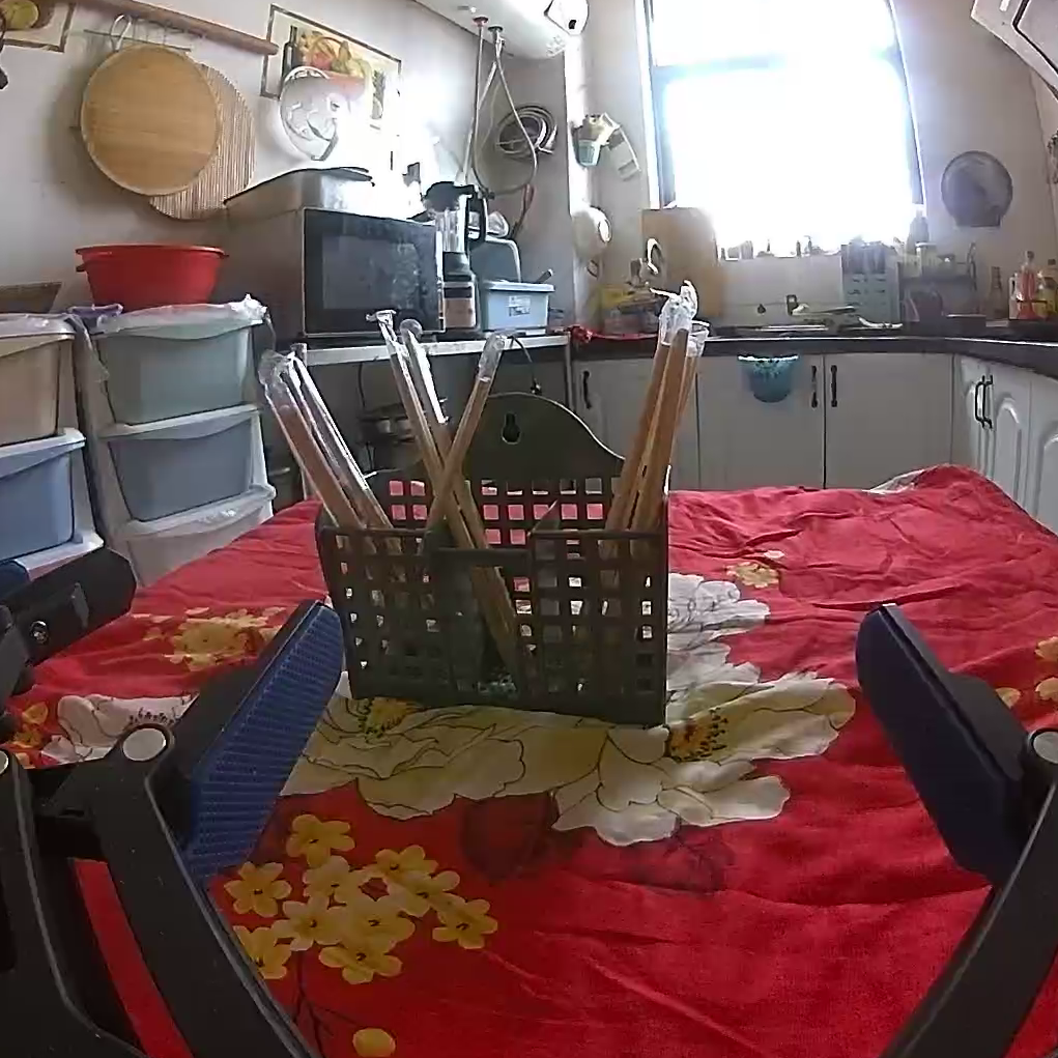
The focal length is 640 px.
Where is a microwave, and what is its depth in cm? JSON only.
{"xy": [320, 269], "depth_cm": 113.1}
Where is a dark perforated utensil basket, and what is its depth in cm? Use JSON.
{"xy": [591, 588], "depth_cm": 28.2}
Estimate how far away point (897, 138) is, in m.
2.175
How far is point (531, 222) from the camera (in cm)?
237.0
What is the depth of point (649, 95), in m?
2.486
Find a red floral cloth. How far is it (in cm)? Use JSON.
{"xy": [452, 943], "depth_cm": 15.6}
